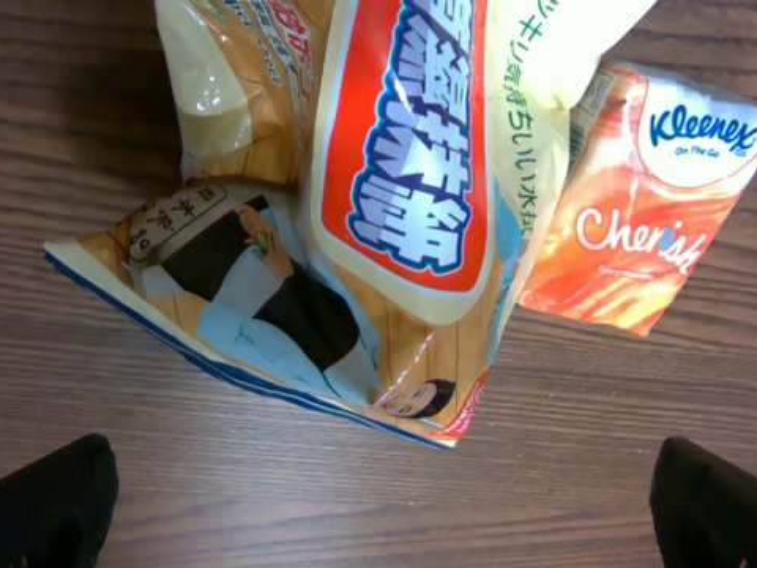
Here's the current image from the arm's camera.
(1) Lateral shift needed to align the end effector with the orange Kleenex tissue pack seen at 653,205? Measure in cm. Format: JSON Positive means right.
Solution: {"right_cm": 7.7}
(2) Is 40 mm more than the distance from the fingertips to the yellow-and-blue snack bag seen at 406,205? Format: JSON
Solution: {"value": false}
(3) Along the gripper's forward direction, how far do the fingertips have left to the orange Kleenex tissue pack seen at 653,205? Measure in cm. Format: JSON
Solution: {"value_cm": 6.5}
